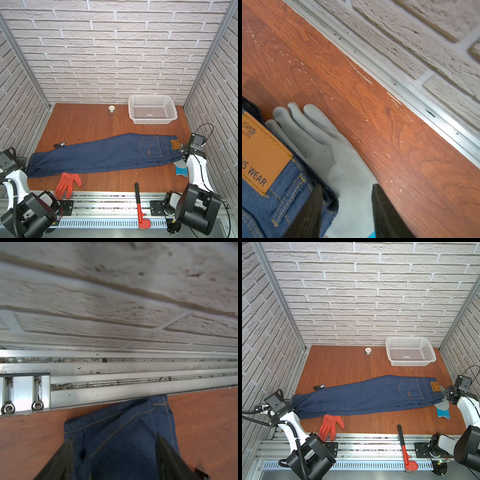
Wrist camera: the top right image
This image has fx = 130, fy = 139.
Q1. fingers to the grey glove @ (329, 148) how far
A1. Approximately 7.7 centimeters

